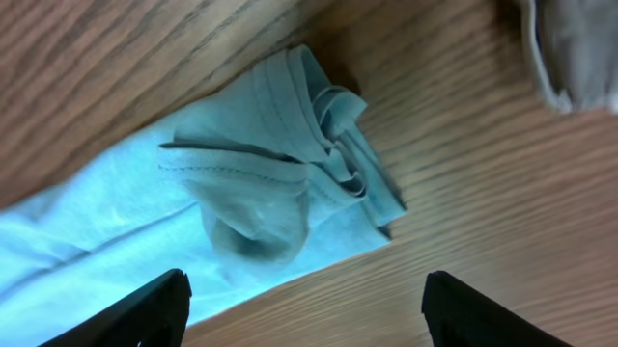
In the left-right direction, the gathered blue cloth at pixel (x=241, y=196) is displaced from the claw by 0.030 m to the left.
The along-axis distance from the fingertips to the gathered blue cloth works out to 0.054 m.
